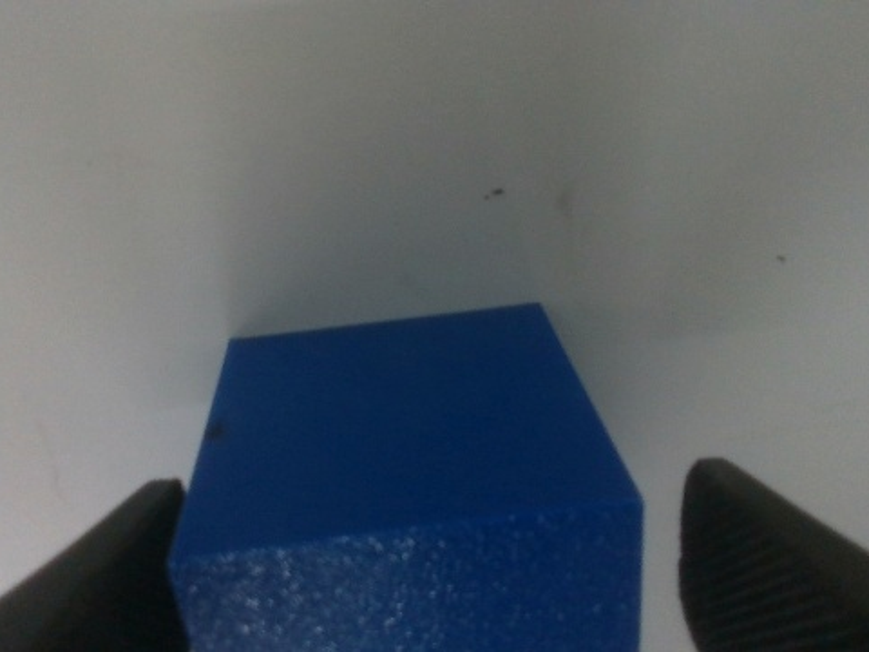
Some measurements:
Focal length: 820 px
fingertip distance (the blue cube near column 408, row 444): 0.02 meters
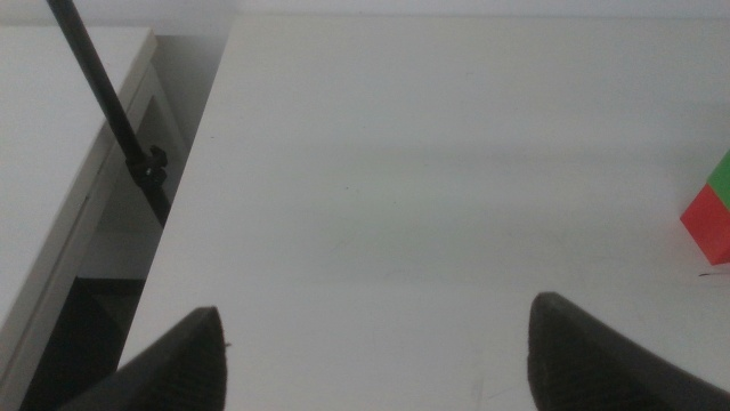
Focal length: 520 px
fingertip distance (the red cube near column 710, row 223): 0.40 meters
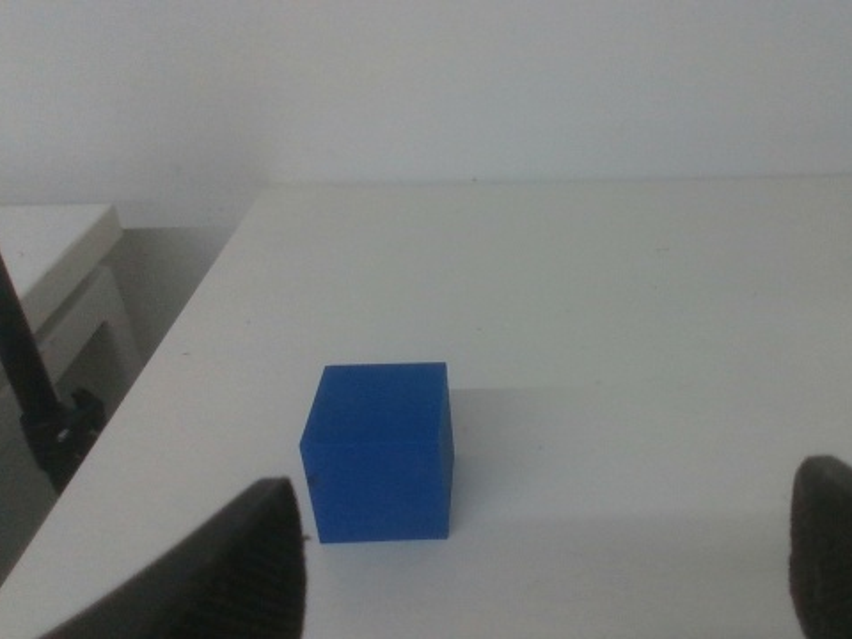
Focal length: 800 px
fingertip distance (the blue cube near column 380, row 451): 0.19 meters
